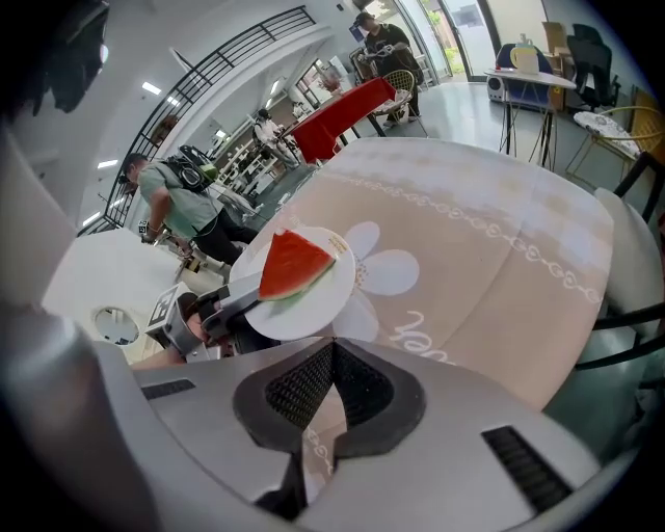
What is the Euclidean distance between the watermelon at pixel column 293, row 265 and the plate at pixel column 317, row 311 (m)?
Best guess: 0.051m.
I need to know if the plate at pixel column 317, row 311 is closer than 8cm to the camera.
no
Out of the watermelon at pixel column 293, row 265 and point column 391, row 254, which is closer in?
Pretty sure it's the watermelon at pixel column 293, row 265.
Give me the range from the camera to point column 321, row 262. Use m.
0.168m.
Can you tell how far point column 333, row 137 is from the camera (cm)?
Its depth is about 92.4cm.
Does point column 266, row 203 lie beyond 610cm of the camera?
no
